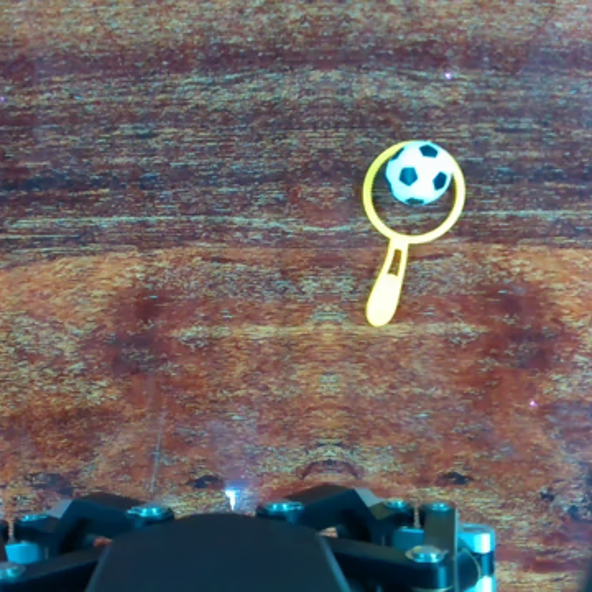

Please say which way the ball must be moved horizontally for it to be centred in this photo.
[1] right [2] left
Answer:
[2]
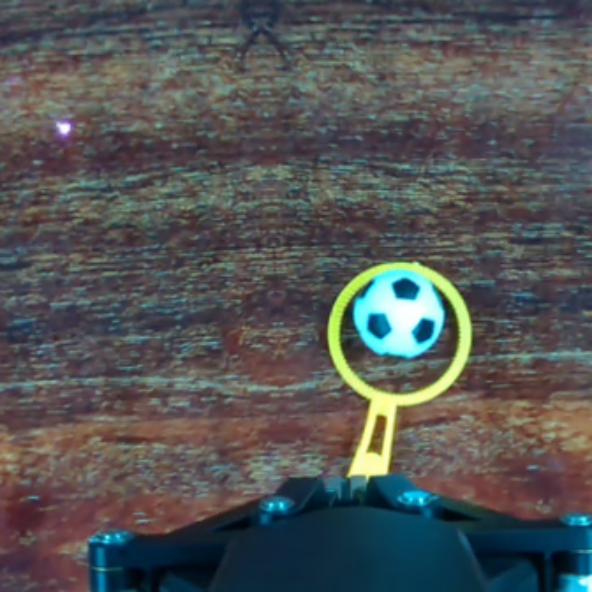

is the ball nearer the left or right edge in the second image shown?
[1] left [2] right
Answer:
[2]
